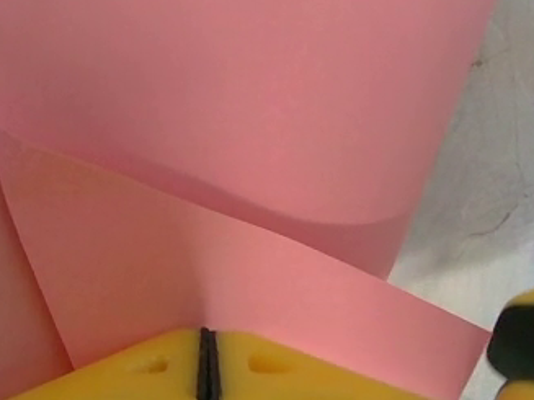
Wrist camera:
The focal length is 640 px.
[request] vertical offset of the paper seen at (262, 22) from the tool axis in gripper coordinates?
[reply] up by 5 centimeters
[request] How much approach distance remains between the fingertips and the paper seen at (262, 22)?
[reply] roughly 2 centimeters
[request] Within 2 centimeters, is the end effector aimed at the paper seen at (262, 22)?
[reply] nope
